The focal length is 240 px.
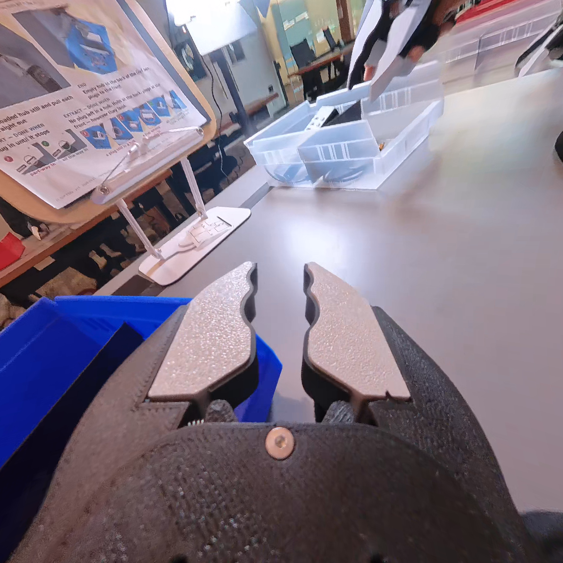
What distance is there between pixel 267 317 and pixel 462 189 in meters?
0.290

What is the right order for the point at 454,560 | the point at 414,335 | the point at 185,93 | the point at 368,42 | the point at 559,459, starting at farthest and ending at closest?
1. the point at 185,93
2. the point at 368,42
3. the point at 414,335
4. the point at 559,459
5. the point at 454,560

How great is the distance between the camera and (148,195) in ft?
4.993

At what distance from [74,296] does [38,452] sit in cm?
13.6

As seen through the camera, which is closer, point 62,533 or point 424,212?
point 62,533

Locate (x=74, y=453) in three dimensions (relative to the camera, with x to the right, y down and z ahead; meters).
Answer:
(-0.045, 0.037, 0.051)

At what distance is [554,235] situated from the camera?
20.8 cm

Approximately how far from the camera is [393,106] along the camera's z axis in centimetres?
44.4

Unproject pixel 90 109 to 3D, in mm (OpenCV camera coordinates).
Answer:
(-255, -230, 315)

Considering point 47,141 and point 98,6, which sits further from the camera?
point 98,6

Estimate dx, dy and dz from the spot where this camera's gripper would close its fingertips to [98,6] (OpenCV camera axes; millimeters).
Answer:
(-255, -374, 186)

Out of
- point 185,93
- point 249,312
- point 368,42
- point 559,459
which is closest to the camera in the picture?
point 249,312

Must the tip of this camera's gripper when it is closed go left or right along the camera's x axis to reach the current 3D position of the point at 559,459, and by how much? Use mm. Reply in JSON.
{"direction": "right", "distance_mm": 145}

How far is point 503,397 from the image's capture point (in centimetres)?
14.8

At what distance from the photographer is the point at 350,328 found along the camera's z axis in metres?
0.084

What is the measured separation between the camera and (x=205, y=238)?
45.1 centimetres

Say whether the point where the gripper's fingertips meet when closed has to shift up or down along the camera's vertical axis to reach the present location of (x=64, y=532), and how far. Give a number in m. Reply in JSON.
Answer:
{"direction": "down", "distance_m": 0.050}

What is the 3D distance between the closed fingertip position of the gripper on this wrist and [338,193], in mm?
316

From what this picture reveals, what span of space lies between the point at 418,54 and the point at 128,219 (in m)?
0.468

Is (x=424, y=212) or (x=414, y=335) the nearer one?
(x=414, y=335)

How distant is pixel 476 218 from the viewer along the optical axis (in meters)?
0.255

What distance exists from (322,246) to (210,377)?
27.4 centimetres

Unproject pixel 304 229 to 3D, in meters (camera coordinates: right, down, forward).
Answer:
(0.035, -0.081, 0.367)

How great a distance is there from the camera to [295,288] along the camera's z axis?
28.3 cm

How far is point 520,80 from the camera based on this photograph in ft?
1.468

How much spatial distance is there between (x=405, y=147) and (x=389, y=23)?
15.2 centimetres

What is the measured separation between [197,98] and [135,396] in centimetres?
52.0
